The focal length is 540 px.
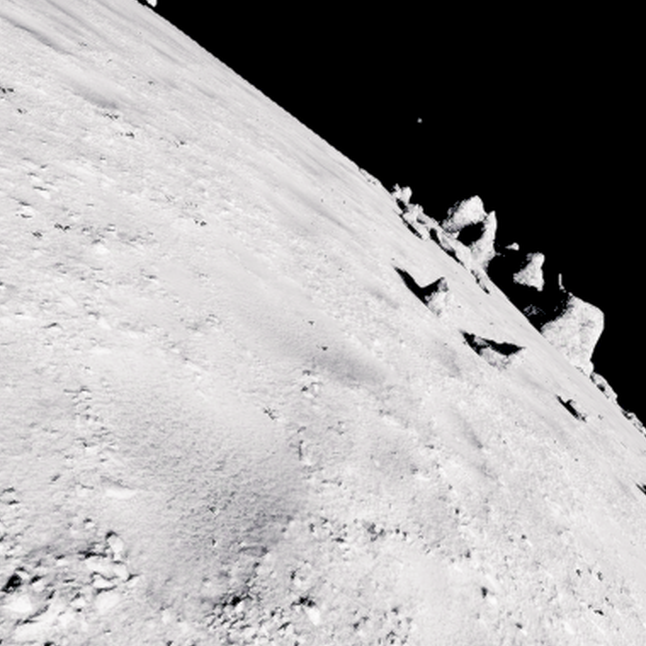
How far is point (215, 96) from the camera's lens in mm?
9195

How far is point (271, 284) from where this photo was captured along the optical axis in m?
3.97

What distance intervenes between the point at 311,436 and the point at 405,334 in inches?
114

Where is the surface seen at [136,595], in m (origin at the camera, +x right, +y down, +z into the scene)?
(-0.45, 0.68, 1.51)

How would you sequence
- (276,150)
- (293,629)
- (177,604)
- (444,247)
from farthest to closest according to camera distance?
(444,247) → (276,150) → (293,629) → (177,604)

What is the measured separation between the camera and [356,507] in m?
2.49

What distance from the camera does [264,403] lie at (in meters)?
2.67

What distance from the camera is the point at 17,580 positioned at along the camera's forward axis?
137cm

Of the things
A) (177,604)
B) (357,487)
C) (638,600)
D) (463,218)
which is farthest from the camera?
(463,218)

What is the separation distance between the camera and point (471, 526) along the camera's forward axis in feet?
10.1

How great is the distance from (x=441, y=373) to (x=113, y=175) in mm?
3247

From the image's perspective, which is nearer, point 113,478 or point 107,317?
point 113,478

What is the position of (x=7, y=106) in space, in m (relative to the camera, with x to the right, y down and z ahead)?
(-1.89, -1.34, 3.51)

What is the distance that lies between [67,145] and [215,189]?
147 cm

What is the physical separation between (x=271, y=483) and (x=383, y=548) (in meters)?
0.58

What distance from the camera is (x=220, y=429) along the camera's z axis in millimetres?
2295

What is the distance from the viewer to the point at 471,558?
110 inches

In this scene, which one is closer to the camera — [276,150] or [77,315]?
[77,315]

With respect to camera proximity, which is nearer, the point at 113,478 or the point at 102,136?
the point at 113,478

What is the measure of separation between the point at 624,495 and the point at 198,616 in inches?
256

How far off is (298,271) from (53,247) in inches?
91.2

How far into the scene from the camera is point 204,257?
140 inches

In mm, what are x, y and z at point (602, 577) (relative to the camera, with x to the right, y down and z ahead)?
(1960, 1760, 3704)
